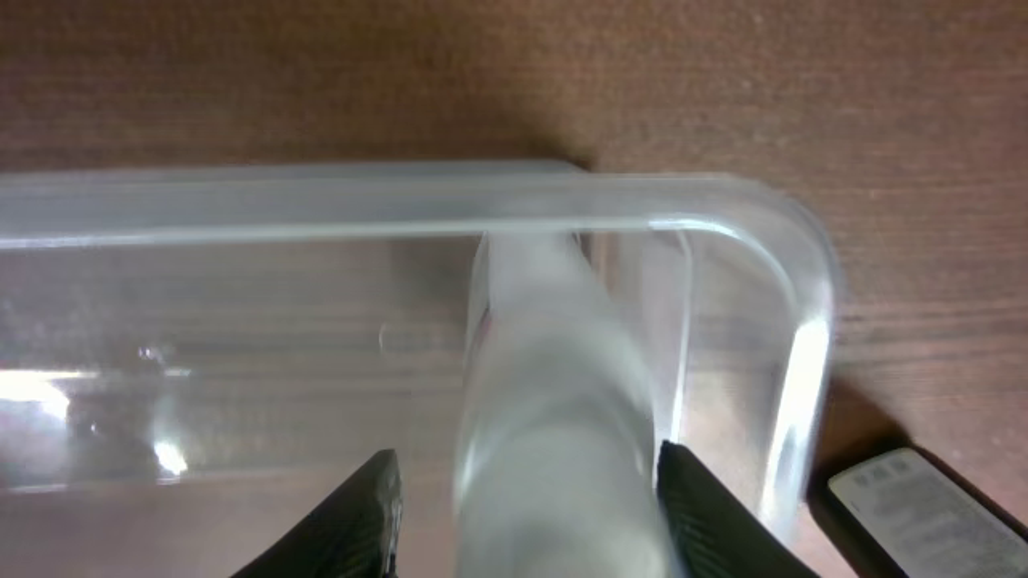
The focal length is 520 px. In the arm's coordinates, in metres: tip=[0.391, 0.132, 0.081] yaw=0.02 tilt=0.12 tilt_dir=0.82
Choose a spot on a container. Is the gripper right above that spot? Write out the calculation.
Container: at (233, 299)
Where the gripper would land: (489, 301)
Offset right in the image ≈ -0.085 m
Offset up in the image ≈ 0.004 m
Image right, in the arm's axes = (cos(yaw), sin(yaw)) = (cos(0.02), sin(0.02)) = (1.000, 0.020)
Image up, in the arm's axes = (-sin(yaw), cos(yaw)) = (-0.020, 1.000)
Move = offset right × image right + offset up × image up = -0.085 × (1.000, 0.020) + 0.004 × (-0.020, 1.000) = (-0.085, 0.002) m
New position = tip + move = (0.391, 0.132) + (-0.085, 0.002) = (0.306, 0.134) m
Length of the move = √((-0.085)² + 0.002²) = 0.085 m
Lined up (within 0.02 m)? 0.085 ≥ 0.02, so no
